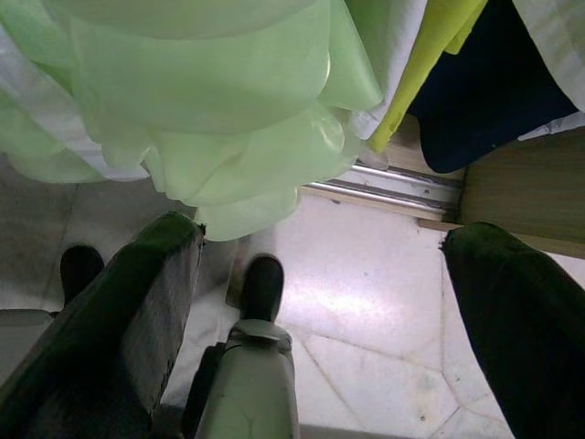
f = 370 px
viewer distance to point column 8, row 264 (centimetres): 61.2
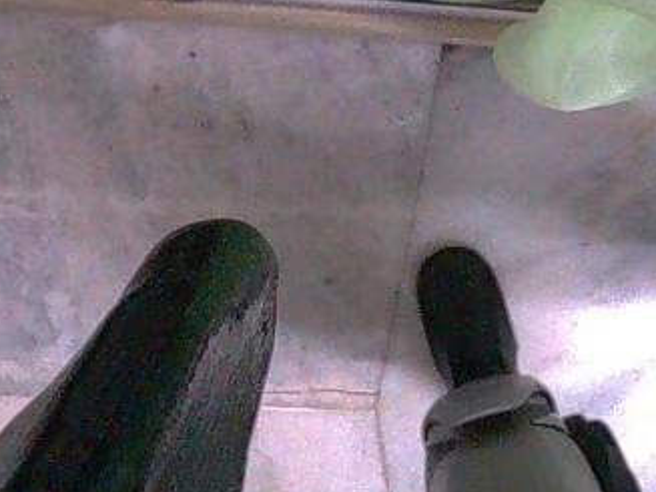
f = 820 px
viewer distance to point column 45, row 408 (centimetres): 6.9
